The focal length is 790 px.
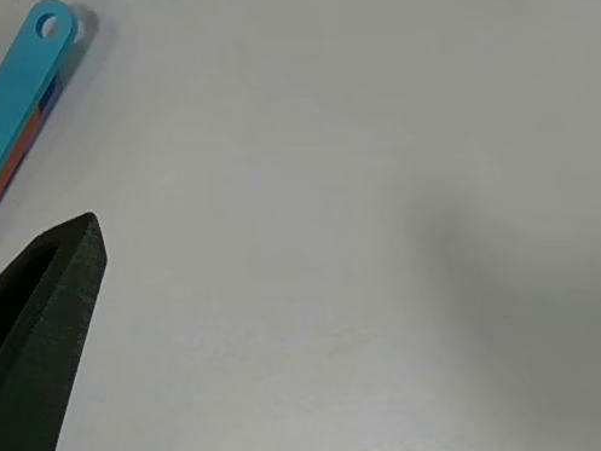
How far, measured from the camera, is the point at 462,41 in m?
0.248

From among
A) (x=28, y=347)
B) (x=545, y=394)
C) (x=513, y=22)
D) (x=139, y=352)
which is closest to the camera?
(x=28, y=347)

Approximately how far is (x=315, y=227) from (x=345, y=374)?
4.7 centimetres

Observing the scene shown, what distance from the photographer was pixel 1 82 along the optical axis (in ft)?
0.943

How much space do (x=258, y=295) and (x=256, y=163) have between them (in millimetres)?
44

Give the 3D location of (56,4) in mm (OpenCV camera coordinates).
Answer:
(-85, -77, 285)

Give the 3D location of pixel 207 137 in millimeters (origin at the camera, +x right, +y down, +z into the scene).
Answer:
(-31, -30, 271)

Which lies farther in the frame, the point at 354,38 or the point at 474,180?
the point at 354,38

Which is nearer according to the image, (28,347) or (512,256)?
(28,347)

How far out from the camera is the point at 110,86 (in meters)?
0.287

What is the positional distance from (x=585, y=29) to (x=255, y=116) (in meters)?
0.108

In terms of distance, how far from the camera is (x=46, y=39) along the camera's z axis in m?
0.284

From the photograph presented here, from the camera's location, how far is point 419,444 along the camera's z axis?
9.03 inches

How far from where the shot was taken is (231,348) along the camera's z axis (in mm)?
254

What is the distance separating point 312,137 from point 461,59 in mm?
53

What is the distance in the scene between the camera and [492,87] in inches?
9.55

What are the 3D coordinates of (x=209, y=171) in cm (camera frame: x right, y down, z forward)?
(-3.0, -1.8, 26.9)

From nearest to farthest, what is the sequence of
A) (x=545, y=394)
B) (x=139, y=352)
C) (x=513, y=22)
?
(x=545, y=394)
(x=513, y=22)
(x=139, y=352)

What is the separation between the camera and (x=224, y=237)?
26.2 cm

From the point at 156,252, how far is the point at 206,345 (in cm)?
3.7

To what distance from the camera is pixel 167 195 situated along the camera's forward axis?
272 mm
